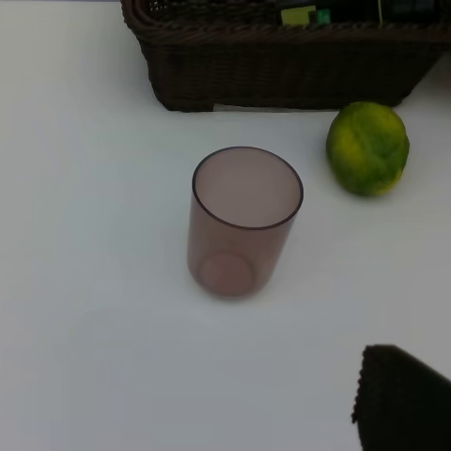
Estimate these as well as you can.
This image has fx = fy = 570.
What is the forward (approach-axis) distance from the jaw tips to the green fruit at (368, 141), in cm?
31.8 centimeters

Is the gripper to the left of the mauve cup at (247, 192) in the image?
yes

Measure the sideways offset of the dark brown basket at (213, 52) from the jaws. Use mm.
45 millimeters right

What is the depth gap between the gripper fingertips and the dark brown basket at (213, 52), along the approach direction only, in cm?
37.6 centimeters

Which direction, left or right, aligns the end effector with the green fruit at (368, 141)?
right

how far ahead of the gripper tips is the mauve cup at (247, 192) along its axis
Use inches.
9.7 inches

